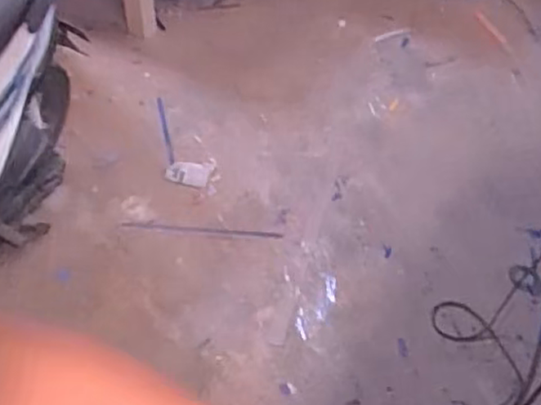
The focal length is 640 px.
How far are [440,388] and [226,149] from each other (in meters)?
0.979

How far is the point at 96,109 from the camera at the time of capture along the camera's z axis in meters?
2.223

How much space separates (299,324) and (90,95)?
1138mm

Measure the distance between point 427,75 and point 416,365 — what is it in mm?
1194

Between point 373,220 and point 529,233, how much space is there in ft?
1.421

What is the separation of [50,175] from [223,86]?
0.765 m

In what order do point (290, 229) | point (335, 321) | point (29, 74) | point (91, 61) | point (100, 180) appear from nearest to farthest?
point (29, 74), point (335, 321), point (290, 229), point (100, 180), point (91, 61)

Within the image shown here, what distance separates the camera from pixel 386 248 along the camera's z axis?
1796 mm

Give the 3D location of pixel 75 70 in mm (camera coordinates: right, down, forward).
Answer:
(-708, -487, 2329)

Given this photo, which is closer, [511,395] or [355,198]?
[511,395]

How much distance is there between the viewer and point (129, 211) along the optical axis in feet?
6.356

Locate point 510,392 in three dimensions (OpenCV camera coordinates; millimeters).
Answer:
(546, 423, 1510)

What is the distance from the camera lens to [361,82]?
2311 millimetres

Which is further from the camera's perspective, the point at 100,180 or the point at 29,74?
the point at 100,180

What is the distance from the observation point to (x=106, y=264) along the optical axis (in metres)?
1.821

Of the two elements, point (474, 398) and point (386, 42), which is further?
point (386, 42)

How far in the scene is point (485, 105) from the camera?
88.22 inches

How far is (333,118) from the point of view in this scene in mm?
2178

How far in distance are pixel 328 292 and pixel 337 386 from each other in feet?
0.854

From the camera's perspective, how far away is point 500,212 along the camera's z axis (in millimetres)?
1862

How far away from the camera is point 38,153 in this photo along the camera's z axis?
65.81 inches

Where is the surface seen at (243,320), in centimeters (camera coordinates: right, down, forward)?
(-6.5, 28.8, 168.2)

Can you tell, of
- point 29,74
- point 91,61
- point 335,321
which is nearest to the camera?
point 29,74
